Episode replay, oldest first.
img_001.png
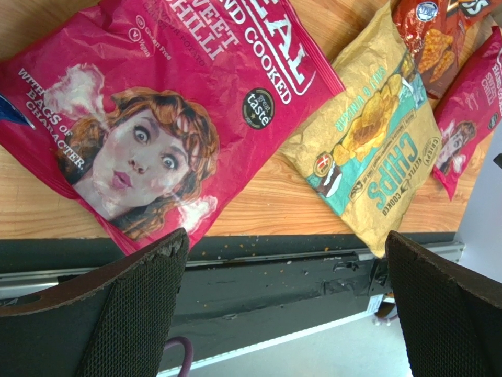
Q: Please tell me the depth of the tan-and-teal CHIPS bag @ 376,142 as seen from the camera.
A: 42.3 cm
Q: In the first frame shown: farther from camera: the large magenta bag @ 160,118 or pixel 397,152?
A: pixel 397,152
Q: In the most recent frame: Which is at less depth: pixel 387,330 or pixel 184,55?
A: pixel 184,55
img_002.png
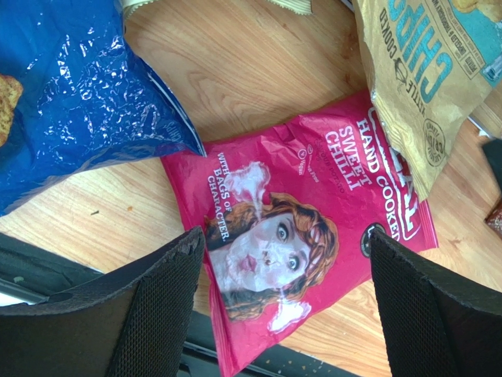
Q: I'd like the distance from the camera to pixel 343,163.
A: 29.5 cm
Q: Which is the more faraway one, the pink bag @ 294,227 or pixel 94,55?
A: the pink bag @ 294,227
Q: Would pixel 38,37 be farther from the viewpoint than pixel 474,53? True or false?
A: false
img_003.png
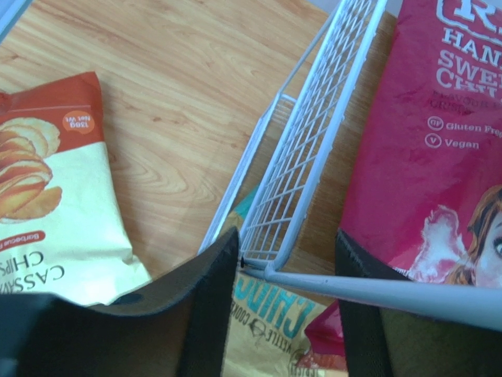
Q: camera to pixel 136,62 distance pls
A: 42.8 cm
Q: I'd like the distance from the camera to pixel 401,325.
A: 6.0 cm
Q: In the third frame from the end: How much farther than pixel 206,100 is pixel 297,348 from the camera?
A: 25.4 cm
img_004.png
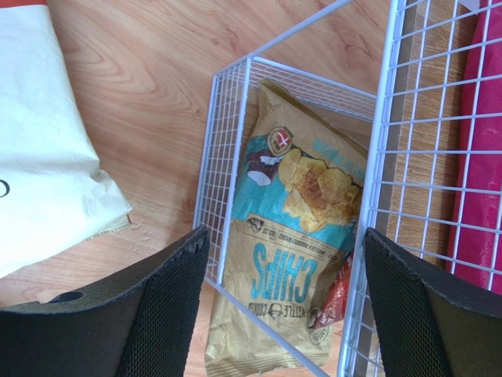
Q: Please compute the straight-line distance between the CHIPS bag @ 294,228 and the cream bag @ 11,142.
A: 25.3 cm
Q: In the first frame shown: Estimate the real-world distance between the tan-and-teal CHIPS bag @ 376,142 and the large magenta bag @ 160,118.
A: 28.5 cm
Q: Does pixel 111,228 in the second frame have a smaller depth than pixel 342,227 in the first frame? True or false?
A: true
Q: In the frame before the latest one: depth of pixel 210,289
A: 9.5 cm
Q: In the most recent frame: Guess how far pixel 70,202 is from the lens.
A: 24.2 cm
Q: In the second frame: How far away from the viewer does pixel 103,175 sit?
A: 26.8 cm
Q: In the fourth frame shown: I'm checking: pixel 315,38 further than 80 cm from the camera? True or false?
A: false
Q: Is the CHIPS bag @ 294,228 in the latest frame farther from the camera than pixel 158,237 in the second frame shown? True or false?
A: true
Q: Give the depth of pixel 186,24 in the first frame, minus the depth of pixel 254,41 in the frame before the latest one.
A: -22.4 cm
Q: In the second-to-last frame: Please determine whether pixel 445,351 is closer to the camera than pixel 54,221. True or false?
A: true
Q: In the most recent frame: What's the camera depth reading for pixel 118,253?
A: 33.3 cm
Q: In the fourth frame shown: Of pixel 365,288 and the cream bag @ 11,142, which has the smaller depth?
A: pixel 365,288
